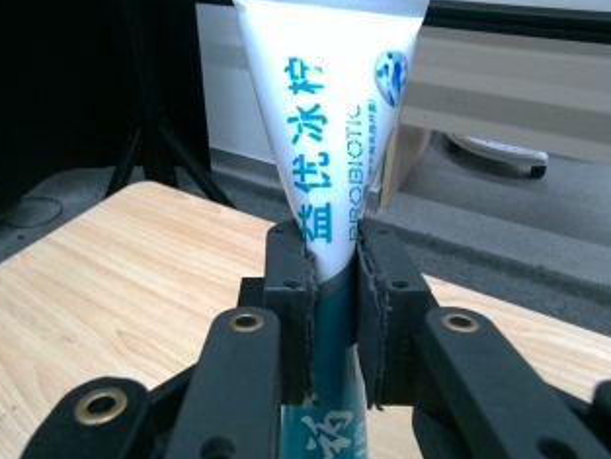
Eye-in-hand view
3D dist the spot at (186, 110) to the spot at (18, 442):
136.5 centimeters
the spot at (186, 110) distance from lens:
148.1 centimeters
d(the spot at (434, 290), the spot at (45, 292)):
33.5 centimeters
the spot at (18, 442) observed depth:
25.7 centimeters
nearer item, the spot at (395, 249) vs the spot at (36, 198):
The spot at (395, 249)
the spot at (453, 176) depth from viewpoint:
167.5 centimeters
the spot at (395, 249) → the spot at (36, 198) length:
180.1 centimeters
viewer distance to the spot at (434, 290):
36.8 centimeters
